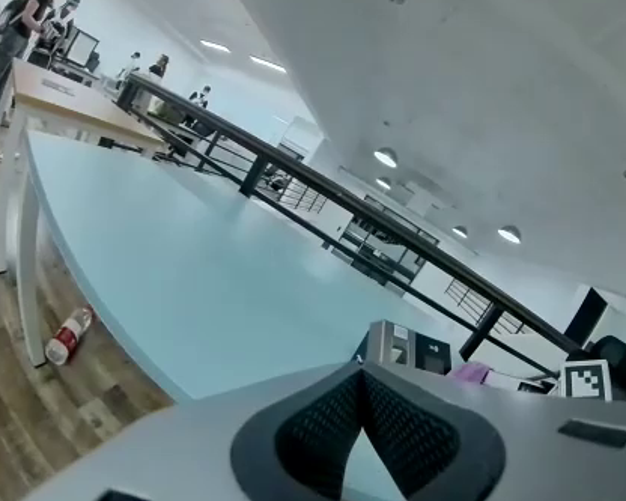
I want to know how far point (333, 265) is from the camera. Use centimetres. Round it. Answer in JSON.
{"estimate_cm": 83}

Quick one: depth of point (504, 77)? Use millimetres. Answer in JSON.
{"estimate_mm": 1750}

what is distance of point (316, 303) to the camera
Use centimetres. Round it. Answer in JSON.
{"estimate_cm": 50}

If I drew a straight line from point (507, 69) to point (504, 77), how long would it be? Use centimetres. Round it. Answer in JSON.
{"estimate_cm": 13}

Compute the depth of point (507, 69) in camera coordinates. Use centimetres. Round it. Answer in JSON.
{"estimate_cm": 163}

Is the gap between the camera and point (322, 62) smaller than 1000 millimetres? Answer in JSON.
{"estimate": false}

